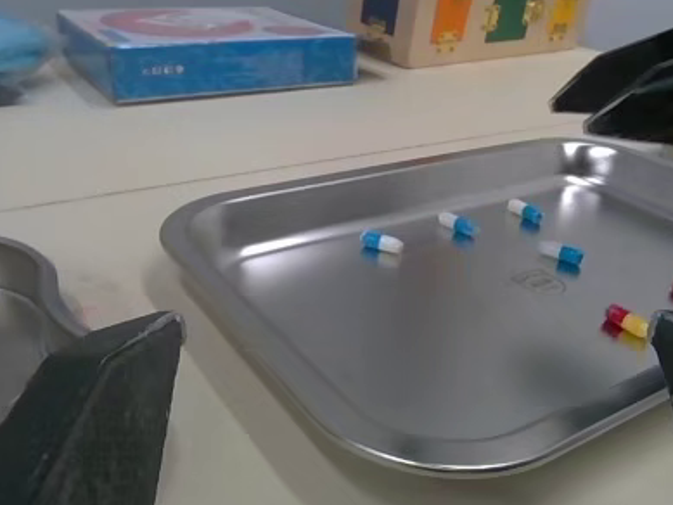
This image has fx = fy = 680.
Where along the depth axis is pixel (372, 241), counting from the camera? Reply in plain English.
Pixel (372, 241) sits about 34.1 cm away.
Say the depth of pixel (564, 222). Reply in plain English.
Approximately 38.2 cm.
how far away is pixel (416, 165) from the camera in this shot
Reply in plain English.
39.5 cm, roughly.
